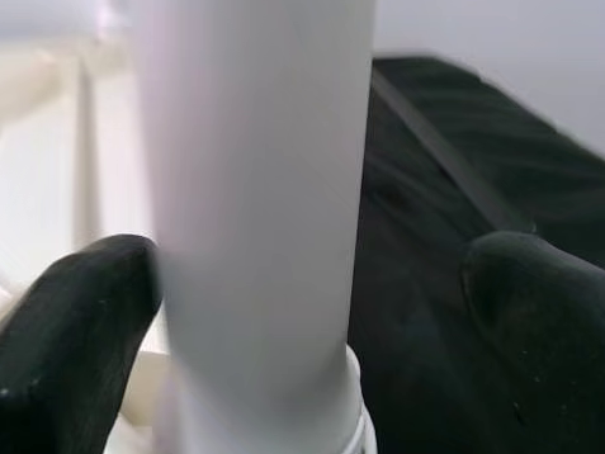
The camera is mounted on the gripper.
Is point (89, 17) more remote from the camera than the leg @ (247, 157)?
A) Yes
B) No
Answer:
A
Is point (50, 322) more remote from the camera than point (317, 325)?
A) No
B) Yes
Answer:
A
Is point (556, 400) more remote from the camera than point (256, 420)?
A) No
B) Yes
Answer:
A
Give me the range from the camera to point (69, 277).
A) 2cm
B) 7cm
C) 4cm
D) 1cm
Answer:
B
Estimate the camera's range to point (151, 58).
A) 7cm
B) 5cm
Answer:
A
Q: distance between point (256, 420) and point (317, 325)?
A) 1cm
B) 2cm
Answer:
B
